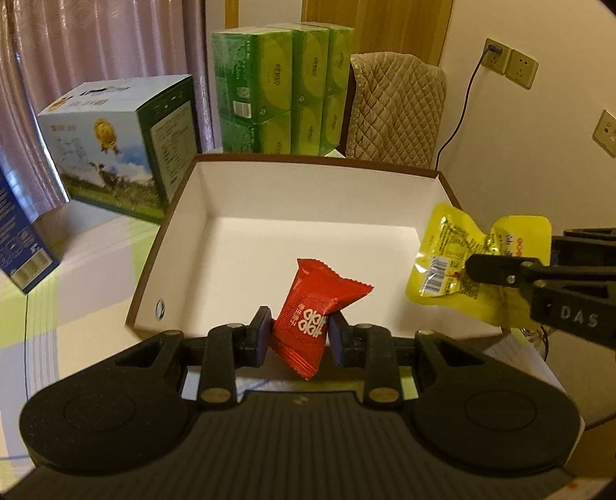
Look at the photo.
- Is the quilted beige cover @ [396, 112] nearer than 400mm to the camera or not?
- no
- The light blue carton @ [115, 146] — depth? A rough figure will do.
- 311mm.
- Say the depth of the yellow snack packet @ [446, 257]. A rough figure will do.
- It's about 193mm away.
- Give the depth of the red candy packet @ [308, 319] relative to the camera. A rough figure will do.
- Its depth is about 141mm.
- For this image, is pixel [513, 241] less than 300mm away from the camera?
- yes
